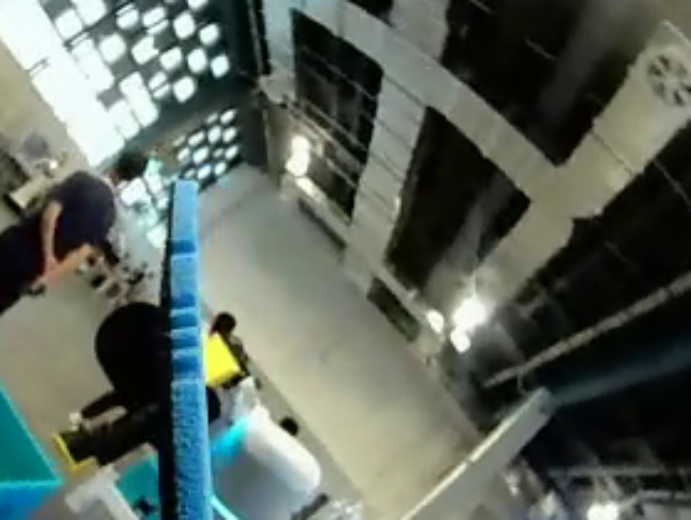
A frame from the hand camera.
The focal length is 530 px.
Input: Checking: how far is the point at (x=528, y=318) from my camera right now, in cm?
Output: Its depth is about 578.1 cm.
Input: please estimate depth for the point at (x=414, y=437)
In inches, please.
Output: About 277.8 in from the camera.
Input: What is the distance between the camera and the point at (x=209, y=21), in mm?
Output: Roughly 6997 mm.
